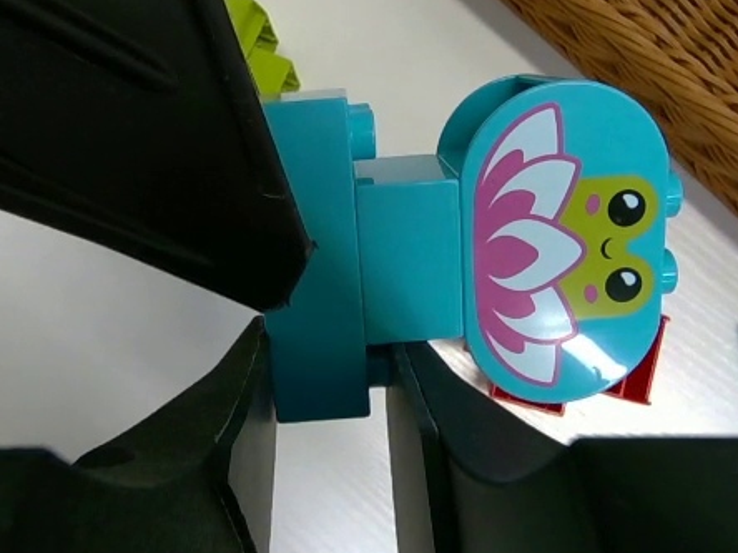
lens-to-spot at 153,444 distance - 8.0 cm
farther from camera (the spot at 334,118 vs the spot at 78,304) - The spot at 78,304
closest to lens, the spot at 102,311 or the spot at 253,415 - The spot at 253,415
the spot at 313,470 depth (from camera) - 30.0 cm
